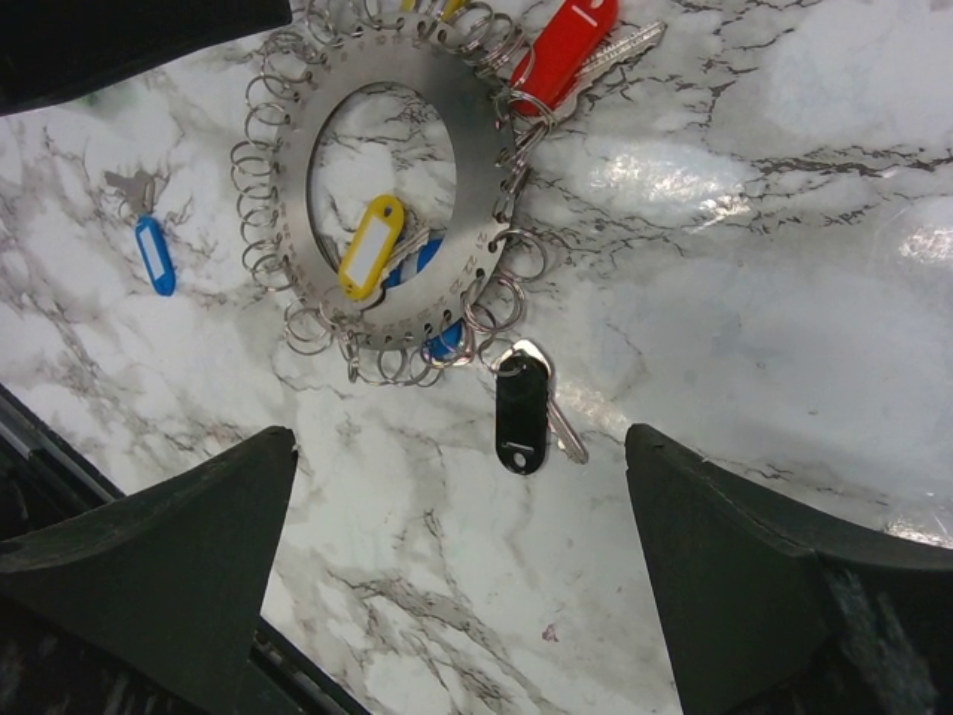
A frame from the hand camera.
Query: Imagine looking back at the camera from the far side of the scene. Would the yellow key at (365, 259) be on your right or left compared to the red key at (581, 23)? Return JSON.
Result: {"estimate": "right"}
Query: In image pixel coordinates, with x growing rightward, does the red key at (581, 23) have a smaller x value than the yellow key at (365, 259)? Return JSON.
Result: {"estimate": "no"}
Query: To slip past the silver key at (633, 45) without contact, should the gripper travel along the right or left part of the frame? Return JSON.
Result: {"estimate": "left"}
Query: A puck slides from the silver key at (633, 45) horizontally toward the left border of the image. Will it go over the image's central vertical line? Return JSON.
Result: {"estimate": "yes"}
